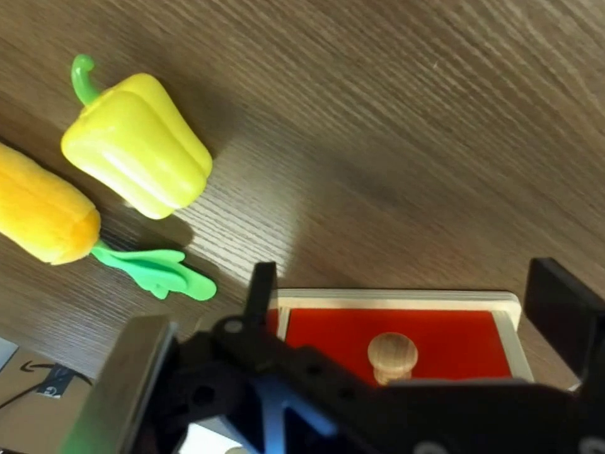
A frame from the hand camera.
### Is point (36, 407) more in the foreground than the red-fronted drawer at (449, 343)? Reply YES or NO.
NO

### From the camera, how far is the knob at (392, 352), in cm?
20 centimetres

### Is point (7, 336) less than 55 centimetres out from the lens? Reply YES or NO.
YES

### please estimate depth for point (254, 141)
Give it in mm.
231 millimetres

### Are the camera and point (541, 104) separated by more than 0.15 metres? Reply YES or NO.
YES

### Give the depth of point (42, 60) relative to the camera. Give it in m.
0.22 metres

